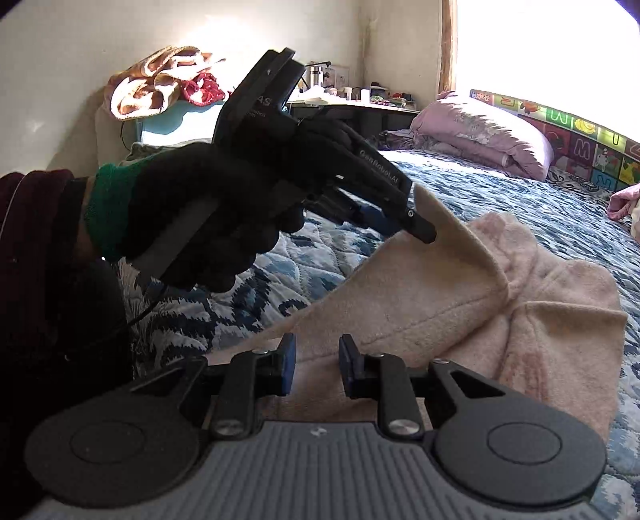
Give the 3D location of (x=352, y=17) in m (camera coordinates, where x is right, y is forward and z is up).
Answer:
(0.286, 1.731, 2.026)

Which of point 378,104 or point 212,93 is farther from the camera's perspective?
point 378,104

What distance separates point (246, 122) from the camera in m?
0.168

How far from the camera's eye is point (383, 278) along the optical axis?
210 mm

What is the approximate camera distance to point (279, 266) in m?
0.291

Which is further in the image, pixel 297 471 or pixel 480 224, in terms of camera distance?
pixel 480 224

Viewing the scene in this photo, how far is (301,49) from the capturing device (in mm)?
1652

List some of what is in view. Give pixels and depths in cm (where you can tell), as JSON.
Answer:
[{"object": "quilt", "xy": [520, 192]}, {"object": "garment", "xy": [440, 303], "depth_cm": 19.5}, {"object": "cluttered desk", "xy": [360, 104], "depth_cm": 147.7}]

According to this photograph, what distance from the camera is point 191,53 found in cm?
105.3

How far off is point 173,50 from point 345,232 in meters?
1.410

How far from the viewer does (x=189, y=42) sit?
1.204 metres

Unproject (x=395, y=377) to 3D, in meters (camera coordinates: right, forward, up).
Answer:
(0.023, 0.080, -0.031)

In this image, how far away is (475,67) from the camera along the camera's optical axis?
1.408 metres

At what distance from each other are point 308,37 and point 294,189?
2143 mm

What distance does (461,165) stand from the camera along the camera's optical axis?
1016 millimetres

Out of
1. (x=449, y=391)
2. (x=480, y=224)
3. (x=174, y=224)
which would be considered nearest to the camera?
(x=449, y=391)

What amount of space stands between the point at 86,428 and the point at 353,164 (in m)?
0.188

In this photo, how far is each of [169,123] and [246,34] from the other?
0.905 metres
